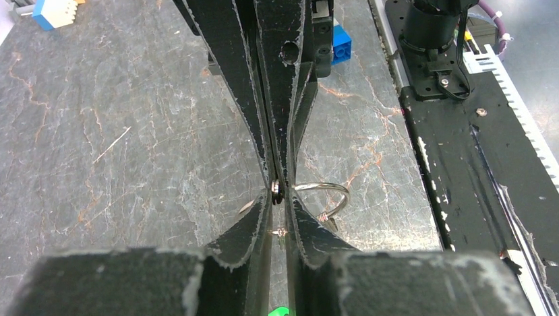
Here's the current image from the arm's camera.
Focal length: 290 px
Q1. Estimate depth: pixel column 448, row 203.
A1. Roughly 29.6 cm

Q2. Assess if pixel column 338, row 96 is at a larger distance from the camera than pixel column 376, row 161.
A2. Yes

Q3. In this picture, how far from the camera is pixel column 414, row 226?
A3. Roughly 29.1 cm

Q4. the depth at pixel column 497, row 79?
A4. Roughly 35.8 cm

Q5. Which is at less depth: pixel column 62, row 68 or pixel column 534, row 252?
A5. Pixel column 534, row 252

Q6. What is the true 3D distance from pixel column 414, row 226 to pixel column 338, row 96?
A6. Roughly 18.6 cm

